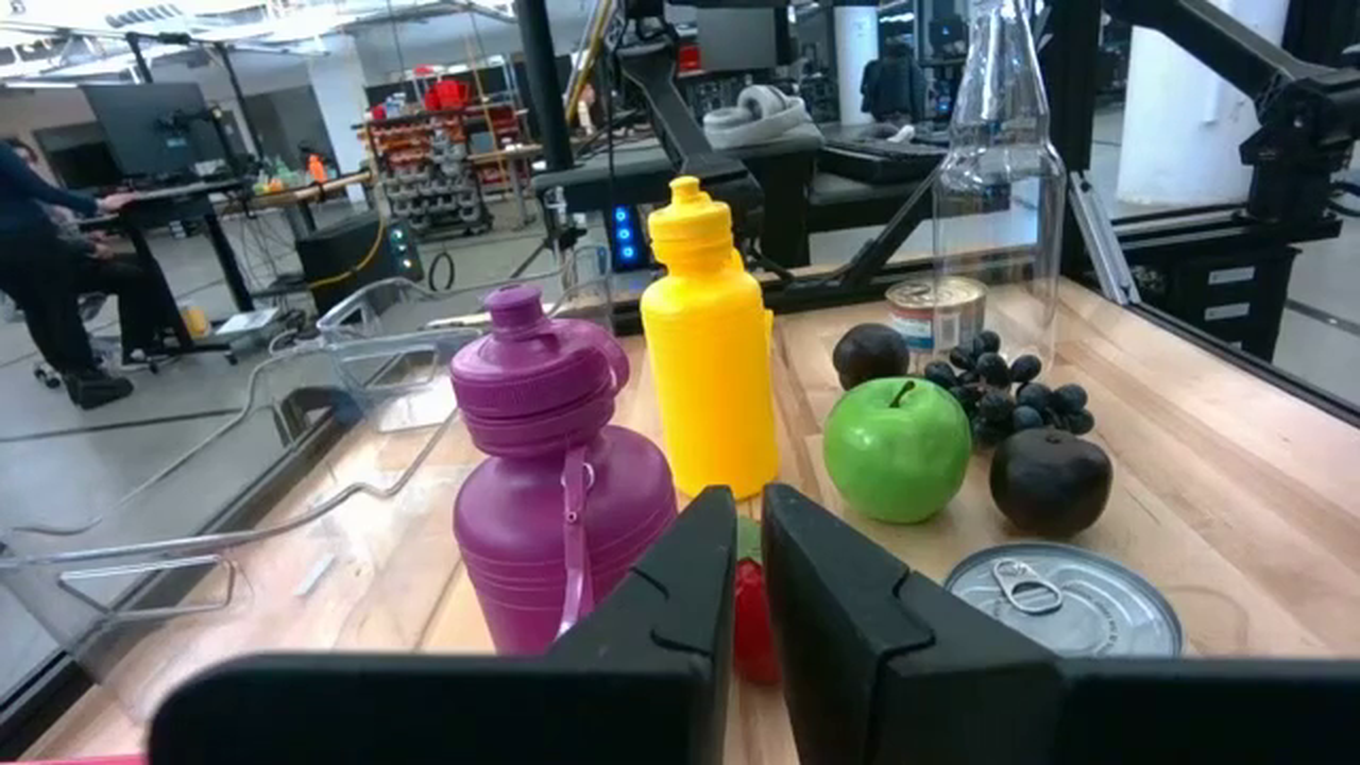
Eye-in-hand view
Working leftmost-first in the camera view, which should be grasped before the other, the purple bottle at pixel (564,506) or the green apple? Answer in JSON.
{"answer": "the purple bottle"}
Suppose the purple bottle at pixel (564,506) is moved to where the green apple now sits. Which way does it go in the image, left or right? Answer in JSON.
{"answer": "right"}
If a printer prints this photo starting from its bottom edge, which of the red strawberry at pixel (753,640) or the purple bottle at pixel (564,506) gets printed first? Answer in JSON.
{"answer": "the red strawberry"}
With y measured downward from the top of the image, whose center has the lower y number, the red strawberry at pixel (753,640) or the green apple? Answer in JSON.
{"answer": "the green apple"}
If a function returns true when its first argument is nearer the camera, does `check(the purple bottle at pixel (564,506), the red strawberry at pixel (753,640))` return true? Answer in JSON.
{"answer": "yes"}
